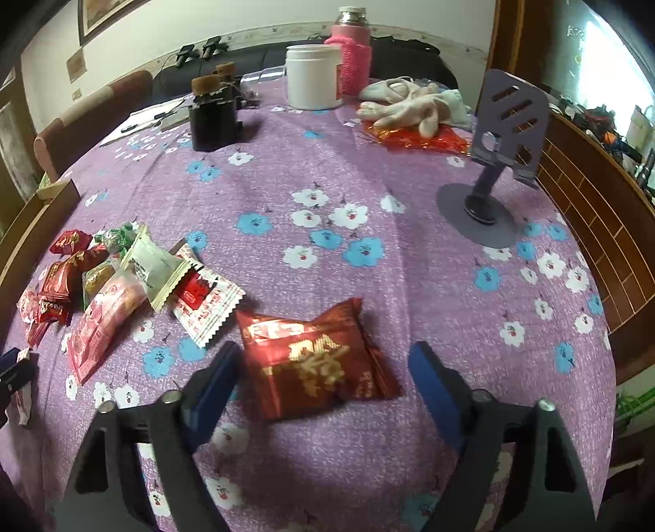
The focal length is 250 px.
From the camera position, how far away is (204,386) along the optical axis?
0.248 feet

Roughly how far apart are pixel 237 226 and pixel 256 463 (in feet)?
0.493

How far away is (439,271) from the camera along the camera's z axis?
14.9 centimetres

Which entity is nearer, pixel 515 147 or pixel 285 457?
pixel 285 457

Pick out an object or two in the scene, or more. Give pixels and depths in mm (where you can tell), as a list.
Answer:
- purple phone stand [491,192]
- dark red packet [315,360]: 94 mm

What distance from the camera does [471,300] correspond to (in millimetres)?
136

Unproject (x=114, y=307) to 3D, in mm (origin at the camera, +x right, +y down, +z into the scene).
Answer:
(-129, 19, 112)

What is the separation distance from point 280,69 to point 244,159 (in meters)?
0.216

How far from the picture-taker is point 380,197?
0.552 feet

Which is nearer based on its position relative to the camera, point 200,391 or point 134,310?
point 200,391

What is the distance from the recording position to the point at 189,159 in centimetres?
23.5

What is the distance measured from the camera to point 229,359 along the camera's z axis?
0.322ft

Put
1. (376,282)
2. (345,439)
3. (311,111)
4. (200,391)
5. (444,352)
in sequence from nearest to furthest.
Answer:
(200,391) < (345,439) < (444,352) < (376,282) < (311,111)

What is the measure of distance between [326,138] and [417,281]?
0.168 metres

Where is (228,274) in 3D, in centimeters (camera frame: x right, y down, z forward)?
(-6.1, -0.1, 14.8)

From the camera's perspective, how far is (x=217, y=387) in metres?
0.081

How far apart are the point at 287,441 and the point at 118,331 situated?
12.8cm

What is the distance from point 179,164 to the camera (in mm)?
232
